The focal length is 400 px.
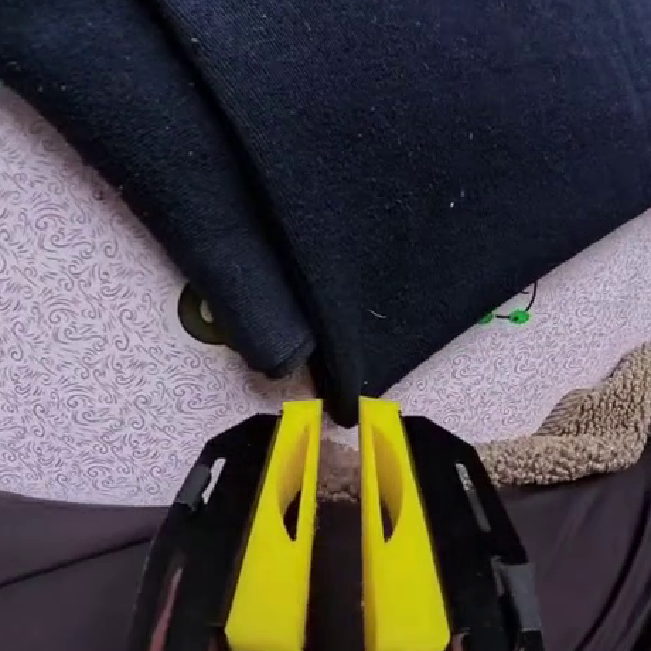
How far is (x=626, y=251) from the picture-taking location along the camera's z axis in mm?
245

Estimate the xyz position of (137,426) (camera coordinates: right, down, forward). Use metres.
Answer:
(-0.085, 0.043, 0.162)

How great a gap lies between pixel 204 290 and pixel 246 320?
1.9 cm

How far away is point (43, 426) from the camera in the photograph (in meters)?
0.148

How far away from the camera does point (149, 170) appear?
0.121 m

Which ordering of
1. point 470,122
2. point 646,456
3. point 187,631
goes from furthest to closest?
1. point 646,456
2. point 470,122
3. point 187,631

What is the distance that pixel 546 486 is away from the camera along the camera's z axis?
209mm

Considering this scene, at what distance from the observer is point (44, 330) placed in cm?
14.1

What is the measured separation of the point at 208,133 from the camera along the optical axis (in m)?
0.125

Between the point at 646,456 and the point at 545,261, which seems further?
the point at 646,456

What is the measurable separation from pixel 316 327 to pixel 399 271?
44 millimetres

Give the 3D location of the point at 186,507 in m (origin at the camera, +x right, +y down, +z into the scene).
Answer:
(-0.031, 0.039, 0.078)

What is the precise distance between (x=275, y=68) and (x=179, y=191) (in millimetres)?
54

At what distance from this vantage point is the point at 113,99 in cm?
11.1

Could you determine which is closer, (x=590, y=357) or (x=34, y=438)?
(x=34, y=438)

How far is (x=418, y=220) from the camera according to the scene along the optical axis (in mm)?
164

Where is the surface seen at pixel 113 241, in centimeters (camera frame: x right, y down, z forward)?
(-8.2, -3.6, 14.4)

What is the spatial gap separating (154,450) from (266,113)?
14.7 centimetres

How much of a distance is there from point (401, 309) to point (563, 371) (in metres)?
0.157

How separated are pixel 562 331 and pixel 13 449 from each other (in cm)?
32.2

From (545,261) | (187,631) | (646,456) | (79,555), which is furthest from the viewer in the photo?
(646,456)

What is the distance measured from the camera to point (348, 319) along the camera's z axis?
160 mm

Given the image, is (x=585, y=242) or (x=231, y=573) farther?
(x=585, y=242)
